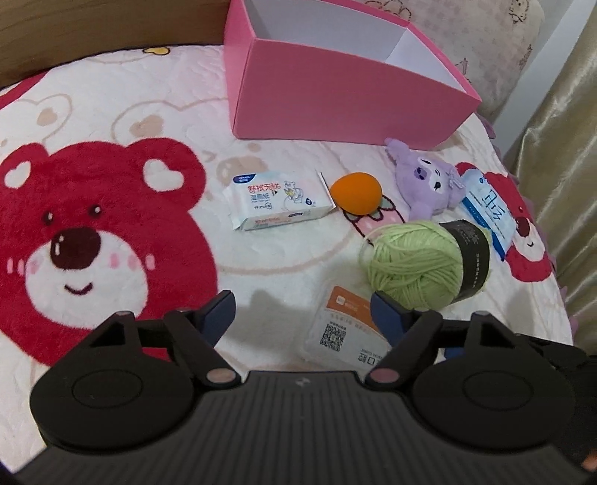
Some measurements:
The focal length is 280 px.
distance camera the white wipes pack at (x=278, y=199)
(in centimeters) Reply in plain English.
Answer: It's about 22.3 centimeters away.
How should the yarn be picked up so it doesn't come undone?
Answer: Gently, around its paper band
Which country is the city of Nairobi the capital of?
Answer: Nairobi is the capital of Kenya.
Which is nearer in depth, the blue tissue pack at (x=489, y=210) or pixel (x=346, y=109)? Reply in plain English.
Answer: Pixel (x=346, y=109) is the nearer one.
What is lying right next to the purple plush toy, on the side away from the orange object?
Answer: A blue and white packet is lying next to the purple plush toy.
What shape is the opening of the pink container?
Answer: The opening of the pink container is rectangular.
